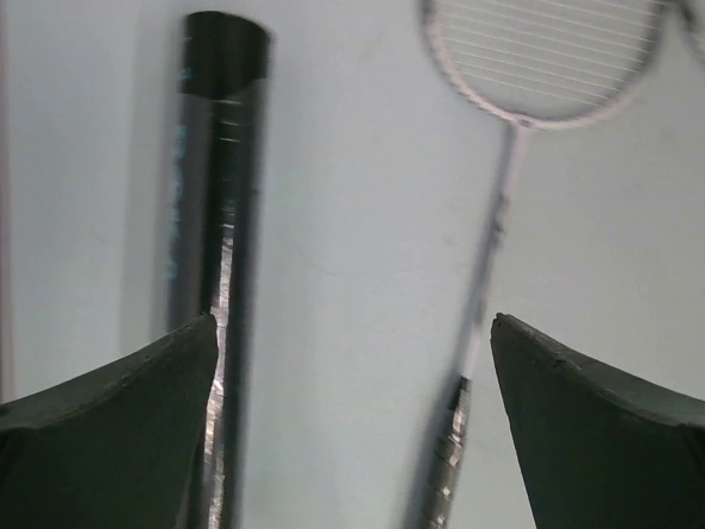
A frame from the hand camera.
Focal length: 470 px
Prompt: Pick the farther one: the surface at <257, 270> or the surface at <190, 191>.
Response: My answer is the surface at <257, 270>.

Prompt: Does the surface at <200, 473> lie farther from the camera than the surface at <287, 354>? Reply YES or NO.
Response: NO

Prompt: The surface at <511, 295> is how far from the camera?
Response: The camera is 39.4 centimeters from the surface at <511, 295>.

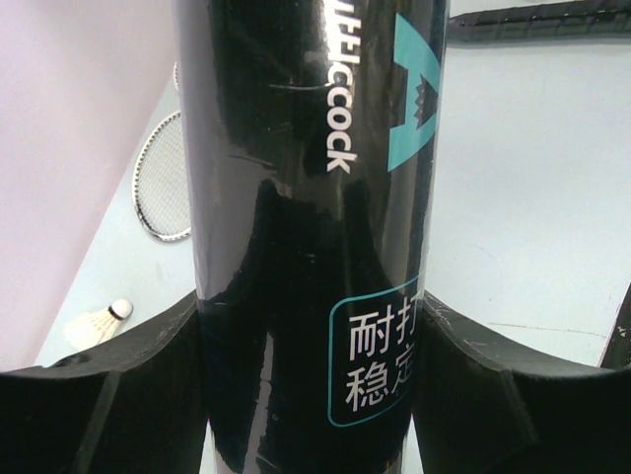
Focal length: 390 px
Prompt: Pick the farther one: the surface at <162, 455> or the surface at <38, 241>.
Response: My answer is the surface at <38, 241>.

Prompt: Does the surface at <185, 409> lie farther from the camera than the surface at <138, 190>? Reply YES or NO.
Response: NO

Prompt: The surface at <294, 441> is how far from the camera?
Response: The camera is 9.3 centimeters from the surface at <294, 441>.

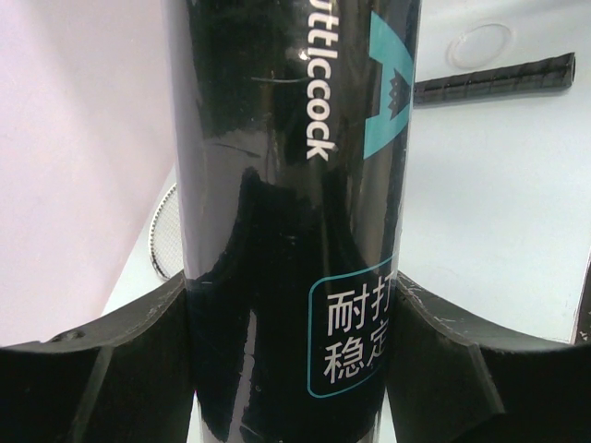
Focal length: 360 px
Prompt: Pick the farther one: the surface at <328, 35> or the surface at <483, 310>.
Response: My answer is the surface at <483, 310>.

Prompt: Does the surface at <438, 381> lie farther from the camera than the surface at <468, 68>? Reply YES or NO.
Response: NO

Prompt: The surface at <17, 175> is how far from the camera?
Response: The camera is 57.6 centimeters from the surface at <17, 175>.

